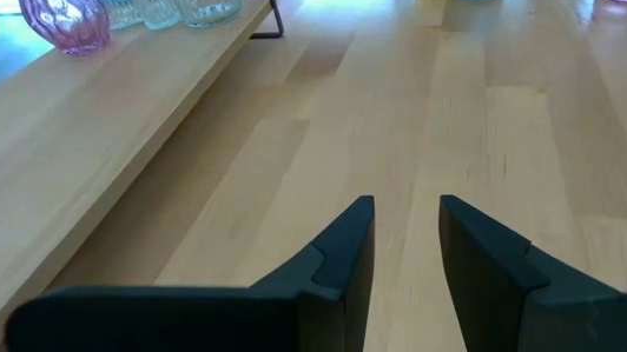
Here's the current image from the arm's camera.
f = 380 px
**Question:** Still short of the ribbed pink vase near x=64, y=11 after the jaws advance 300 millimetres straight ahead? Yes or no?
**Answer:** no

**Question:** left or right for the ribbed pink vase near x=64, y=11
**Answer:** left

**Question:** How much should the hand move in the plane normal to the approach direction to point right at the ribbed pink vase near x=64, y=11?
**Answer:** 275 millimetres to the left and 52 millimetres up

